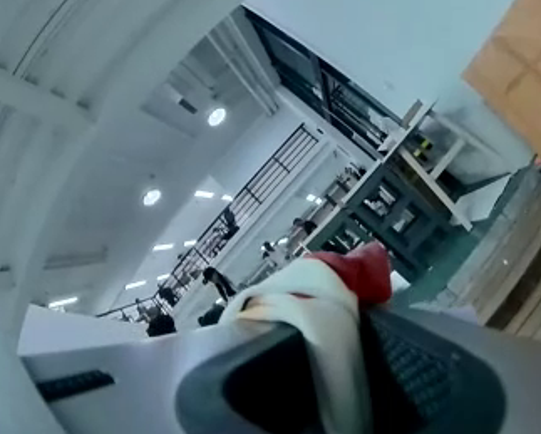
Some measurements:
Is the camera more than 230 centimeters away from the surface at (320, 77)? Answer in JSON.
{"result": true}
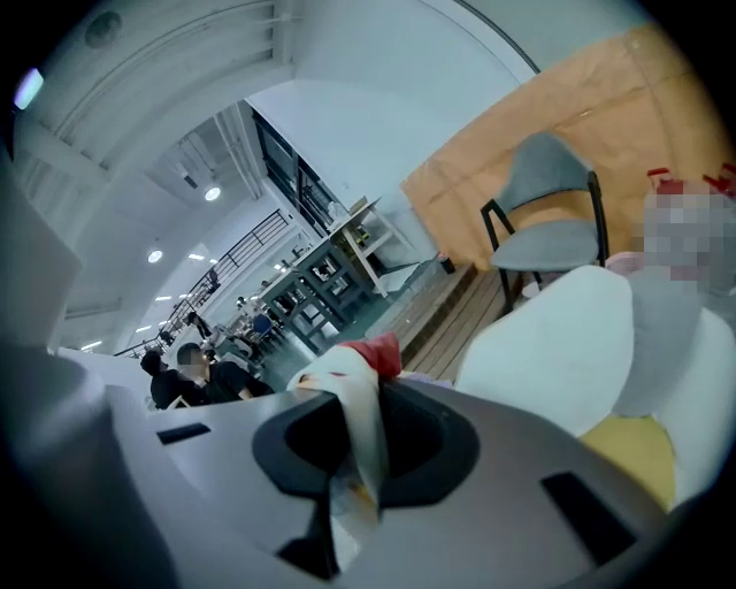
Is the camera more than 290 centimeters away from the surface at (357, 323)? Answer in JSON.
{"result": false}
